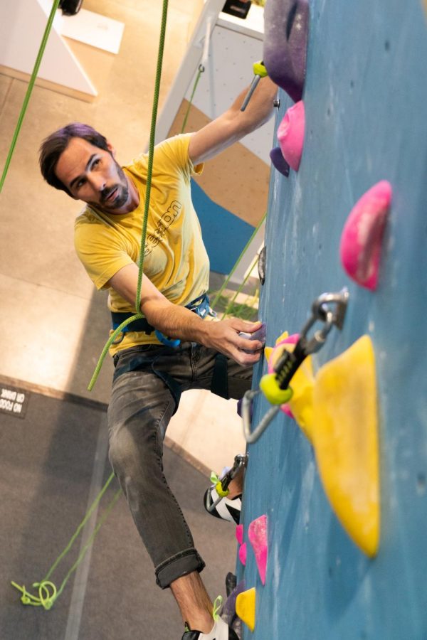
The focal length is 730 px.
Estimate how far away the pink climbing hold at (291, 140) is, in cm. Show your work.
Endpoints: (300, 100), (295, 171)
Physical size ≈ 10.1 cm
Size in pixels = √((300 - 295)² + (171 - 100)²) = 71 px
Depth = focal length × physical size / size in pixels = 730 × 10.1 / 71 = 103.8 cm
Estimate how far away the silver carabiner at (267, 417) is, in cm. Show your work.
Endpoints: (275, 405), (248, 445)
Physical size ≈ 4.8 cm
Size in pixels = √((275 - 248)² + (445 - 405)²) = 48 px
Depth = focal length × physical size / size in pixels = 730 × 4.8 / 48 = 73.0 cm
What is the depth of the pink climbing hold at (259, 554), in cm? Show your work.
Endpoints: (261, 515), (262, 585)
Physical size ≈ 10.2 cm
Size in pixels = √((262 - 261)² + (585 - 515)²) = 70 px
Depth = focal length × physical size / size in pixels = 730 × 10.2 / 70 = 106.4 cm
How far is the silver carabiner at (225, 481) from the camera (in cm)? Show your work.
Endpoints: (246, 454), (210, 514)
Physical size ≈ 14.1 cm
Size in pixels = √((246 - 210)² + (514 - 454)²) = 70 px
Depth = focal length × physical size / size in pixels = 730 × 14.1 / 70 = 147.0 cm
